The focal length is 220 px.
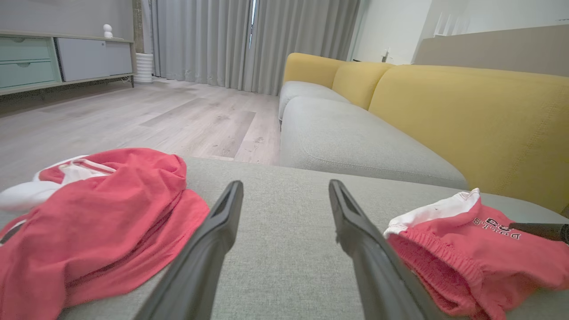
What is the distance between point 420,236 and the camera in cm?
20.1

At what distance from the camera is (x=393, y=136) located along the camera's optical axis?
87.2 cm

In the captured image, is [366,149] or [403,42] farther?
[403,42]

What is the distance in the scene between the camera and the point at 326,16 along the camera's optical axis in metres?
3.053

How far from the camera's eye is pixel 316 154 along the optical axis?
63.2 cm

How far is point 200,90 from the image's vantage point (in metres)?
2.937

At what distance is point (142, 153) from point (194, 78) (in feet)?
11.793

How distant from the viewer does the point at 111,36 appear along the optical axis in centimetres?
219.4

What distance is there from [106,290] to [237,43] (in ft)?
11.978

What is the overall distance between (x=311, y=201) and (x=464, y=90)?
862mm

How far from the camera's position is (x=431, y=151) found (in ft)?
2.712

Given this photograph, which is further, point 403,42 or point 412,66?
point 403,42

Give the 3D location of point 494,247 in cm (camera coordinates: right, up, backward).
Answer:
(20.9, -7.7, -20.6)

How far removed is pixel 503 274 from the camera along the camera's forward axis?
0.176 meters

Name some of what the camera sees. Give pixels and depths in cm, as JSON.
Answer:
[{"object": "yellow sofa backrest", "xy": [466, 120], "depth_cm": 75.6}]

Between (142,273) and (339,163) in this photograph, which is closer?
(142,273)

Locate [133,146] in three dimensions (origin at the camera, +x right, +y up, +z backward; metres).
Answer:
(-0.837, 0.127, -1.182)

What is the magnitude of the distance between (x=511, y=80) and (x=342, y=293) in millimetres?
895
